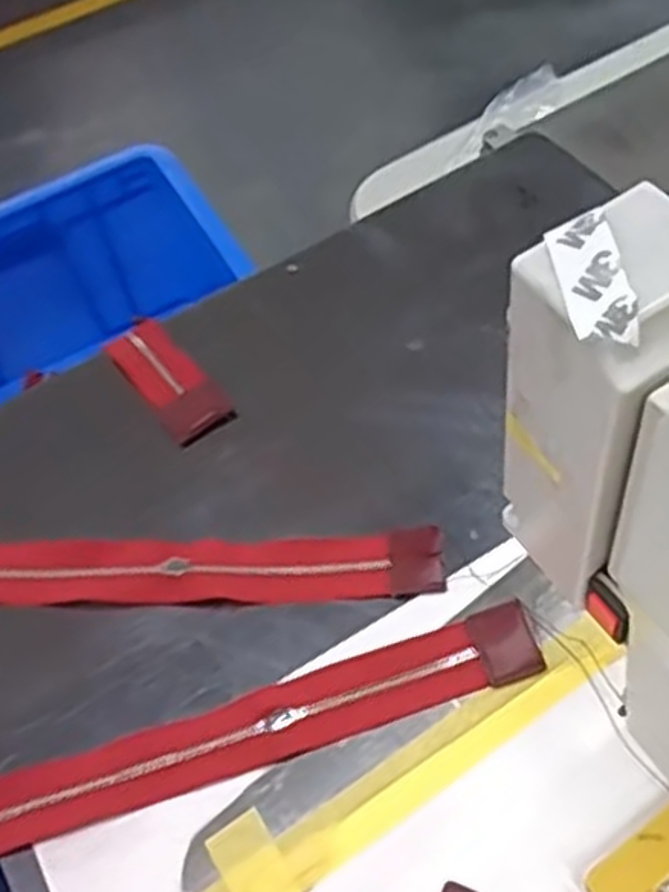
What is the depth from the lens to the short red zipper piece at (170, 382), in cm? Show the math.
Opposite edges: (129, 328), (211, 431)
Actual size parallel to the image plane ≈ 7.2 cm
Apparent size = √((211 - 129)² + (431 - 328)²) = 132 px
Focal length ≈ 990 px
Distance from the camera = focal length · actual size / apparent size = 990 · 7.2 / 132 = 54.0 cm
